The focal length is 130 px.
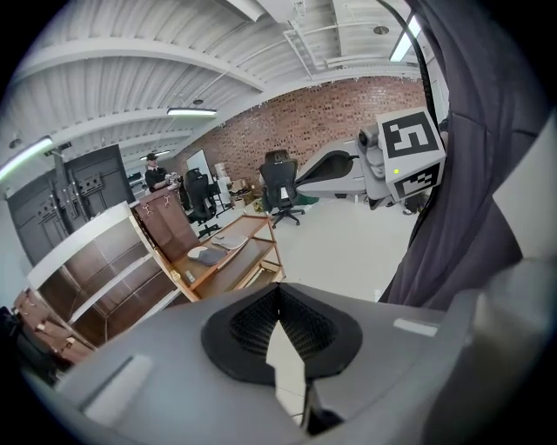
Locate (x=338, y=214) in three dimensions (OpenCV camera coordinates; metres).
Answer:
(1.003, -0.121, 2.100)

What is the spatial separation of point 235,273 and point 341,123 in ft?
10.22

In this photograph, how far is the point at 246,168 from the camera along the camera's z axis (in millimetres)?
3570

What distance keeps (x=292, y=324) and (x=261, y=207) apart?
9.244 feet

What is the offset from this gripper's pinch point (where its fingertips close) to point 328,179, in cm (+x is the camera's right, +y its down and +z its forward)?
(5.9, -11.1, 5.8)

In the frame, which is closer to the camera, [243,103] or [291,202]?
[291,202]

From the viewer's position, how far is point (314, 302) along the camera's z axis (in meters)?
0.07

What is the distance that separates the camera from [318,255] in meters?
1.40

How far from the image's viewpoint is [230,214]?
3192 millimetres

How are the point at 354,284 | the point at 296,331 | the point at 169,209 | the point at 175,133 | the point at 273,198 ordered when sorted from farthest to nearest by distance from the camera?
the point at 175,133 > the point at 273,198 > the point at 354,284 > the point at 169,209 > the point at 296,331

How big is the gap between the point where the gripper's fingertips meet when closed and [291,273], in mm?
1237

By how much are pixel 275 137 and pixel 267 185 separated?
182.0 centimetres

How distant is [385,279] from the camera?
92.5cm

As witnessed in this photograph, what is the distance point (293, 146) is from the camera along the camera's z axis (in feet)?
9.17

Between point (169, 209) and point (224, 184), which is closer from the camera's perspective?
point (169, 209)

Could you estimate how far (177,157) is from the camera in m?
4.67

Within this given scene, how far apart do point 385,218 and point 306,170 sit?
2168 millimetres

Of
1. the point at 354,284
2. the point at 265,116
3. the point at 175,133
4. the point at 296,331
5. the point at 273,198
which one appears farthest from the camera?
the point at 175,133

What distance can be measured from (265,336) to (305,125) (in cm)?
328.6

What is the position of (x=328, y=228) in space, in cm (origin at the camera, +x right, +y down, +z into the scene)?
(70.4, 9.7, 181.4)

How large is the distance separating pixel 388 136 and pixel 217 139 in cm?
470.2

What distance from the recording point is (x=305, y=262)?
52.71 inches

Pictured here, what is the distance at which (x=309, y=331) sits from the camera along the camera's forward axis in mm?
69

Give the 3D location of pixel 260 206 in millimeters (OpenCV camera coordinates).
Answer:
(-412, -330, 2848)

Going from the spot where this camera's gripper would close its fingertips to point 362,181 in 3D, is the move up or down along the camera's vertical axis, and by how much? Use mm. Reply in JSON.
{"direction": "up", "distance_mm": 103}

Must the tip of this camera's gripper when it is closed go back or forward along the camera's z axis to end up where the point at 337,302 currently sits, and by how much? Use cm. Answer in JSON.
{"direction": "back", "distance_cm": 3.9}

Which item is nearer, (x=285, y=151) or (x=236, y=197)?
(x=285, y=151)
